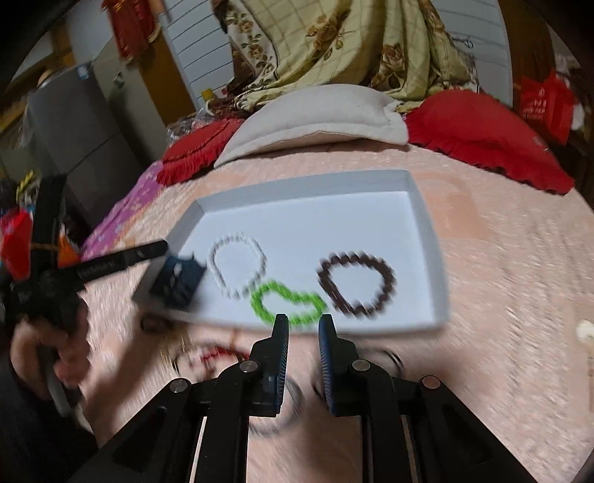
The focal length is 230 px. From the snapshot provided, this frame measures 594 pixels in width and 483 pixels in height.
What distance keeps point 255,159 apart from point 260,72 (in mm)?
742

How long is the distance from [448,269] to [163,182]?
0.71 metres

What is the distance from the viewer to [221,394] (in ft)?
0.21

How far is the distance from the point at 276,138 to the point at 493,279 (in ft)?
1.41

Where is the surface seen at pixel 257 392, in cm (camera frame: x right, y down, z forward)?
(-1.4, 4.5, 7.1)

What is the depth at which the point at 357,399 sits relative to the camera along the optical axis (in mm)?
66

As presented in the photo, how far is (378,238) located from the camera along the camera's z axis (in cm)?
23.2

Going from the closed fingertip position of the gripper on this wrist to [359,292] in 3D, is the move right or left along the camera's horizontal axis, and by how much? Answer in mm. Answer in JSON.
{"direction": "right", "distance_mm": 52}

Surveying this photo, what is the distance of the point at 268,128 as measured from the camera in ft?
1.36

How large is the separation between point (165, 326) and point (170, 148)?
0.63m

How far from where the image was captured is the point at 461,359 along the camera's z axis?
5.19 inches

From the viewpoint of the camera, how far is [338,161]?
36.7cm

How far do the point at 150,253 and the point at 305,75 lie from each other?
942mm

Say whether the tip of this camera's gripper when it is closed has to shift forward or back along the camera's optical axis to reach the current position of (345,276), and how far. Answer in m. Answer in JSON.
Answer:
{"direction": "forward", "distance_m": 0.083}

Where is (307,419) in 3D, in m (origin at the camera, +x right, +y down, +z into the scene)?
(0.007, 0.113, 0.139)

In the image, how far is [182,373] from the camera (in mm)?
187

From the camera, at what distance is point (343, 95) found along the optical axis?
0.36m

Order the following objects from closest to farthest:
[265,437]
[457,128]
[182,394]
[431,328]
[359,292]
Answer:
[182,394]
[265,437]
[431,328]
[359,292]
[457,128]

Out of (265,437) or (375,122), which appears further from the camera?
(375,122)

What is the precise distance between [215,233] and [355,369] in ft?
0.97

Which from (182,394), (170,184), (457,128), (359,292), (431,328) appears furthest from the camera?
(170,184)

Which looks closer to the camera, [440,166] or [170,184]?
[440,166]

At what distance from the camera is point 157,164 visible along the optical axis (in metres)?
0.80

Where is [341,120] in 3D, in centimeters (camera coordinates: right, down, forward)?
(7.5, -25.4, 34.4)

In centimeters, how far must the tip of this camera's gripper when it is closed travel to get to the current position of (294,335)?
6.5

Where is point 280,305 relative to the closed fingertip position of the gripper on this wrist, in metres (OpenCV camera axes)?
(-0.018, 0.002, 0.081)

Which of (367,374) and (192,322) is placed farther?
(192,322)
